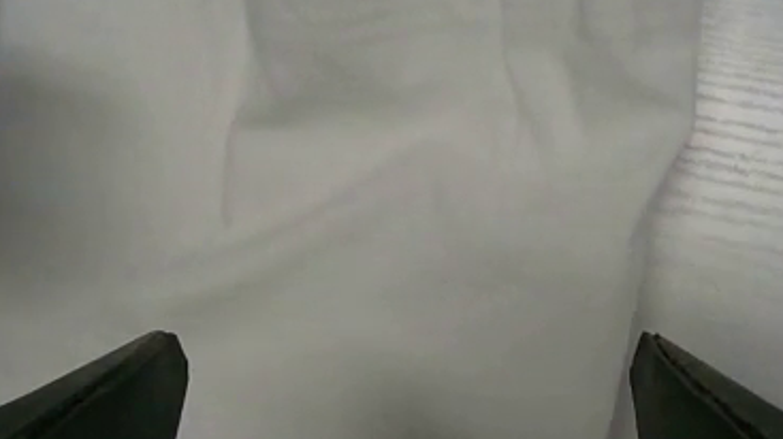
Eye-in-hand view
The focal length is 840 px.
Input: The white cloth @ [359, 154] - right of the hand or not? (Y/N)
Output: N.
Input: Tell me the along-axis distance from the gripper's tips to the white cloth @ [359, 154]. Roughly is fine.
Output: 11 cm.
